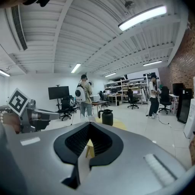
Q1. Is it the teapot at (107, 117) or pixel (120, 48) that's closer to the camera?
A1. The teapot at (107, 117).

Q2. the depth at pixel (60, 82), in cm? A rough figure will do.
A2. 349 centimeters.

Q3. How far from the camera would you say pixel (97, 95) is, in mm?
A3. 2372 millimeters.

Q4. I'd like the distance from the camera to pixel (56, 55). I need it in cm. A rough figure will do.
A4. 188 centimeters.

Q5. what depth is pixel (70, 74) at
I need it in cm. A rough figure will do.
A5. 394 centimeters.

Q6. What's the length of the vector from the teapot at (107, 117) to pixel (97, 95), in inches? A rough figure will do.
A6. 70 inches.

